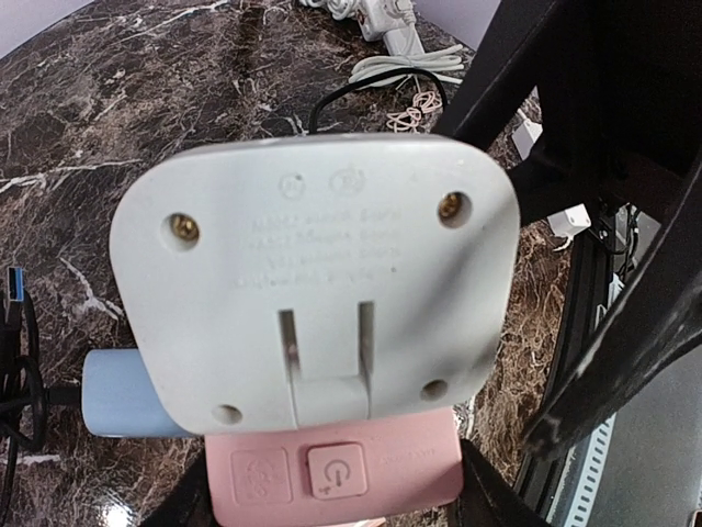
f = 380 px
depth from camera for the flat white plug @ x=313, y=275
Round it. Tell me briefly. Measured from the camera, the flat white plug @ x=313, y=275 is 5 centimeters away.
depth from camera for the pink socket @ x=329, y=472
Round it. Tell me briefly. Measured from the camera, the pink socket @ x=329, y=472 is 7 centimeters away.
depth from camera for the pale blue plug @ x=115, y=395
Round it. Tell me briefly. Measured from the camera, the pale blue plug @ x=115, y=395 is 8 centimeters away.
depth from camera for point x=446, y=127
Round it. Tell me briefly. Measured from the camera, point x=446, y=127 is 8 centimeters away.
